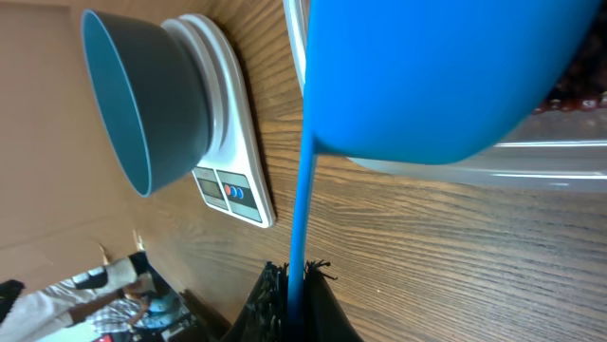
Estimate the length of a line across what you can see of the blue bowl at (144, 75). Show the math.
Physical size ≈ 13.7 cm
Edges: (129, 18), (173, 181)
Size in the image = √((173 - 129)² + (181 - 18)²) = 169 px
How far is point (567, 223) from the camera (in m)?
0.136
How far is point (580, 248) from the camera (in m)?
0.135
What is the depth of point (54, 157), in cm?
85.8
